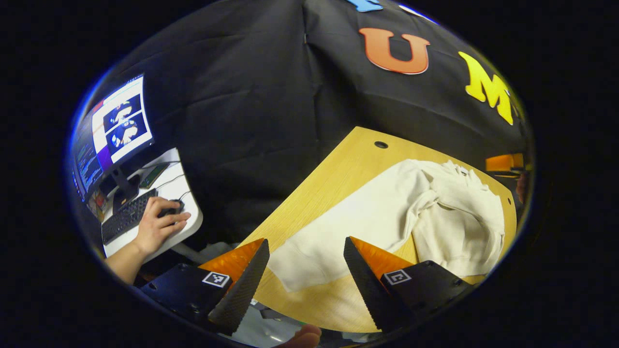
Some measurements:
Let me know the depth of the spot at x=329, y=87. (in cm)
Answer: Around 57.3 cm.
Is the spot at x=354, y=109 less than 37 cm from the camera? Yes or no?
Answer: no
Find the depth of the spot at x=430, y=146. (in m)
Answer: The spot at x=430, y=146 sits about 0.485 m away.
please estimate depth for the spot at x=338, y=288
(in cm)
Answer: Around 16.4 cm.
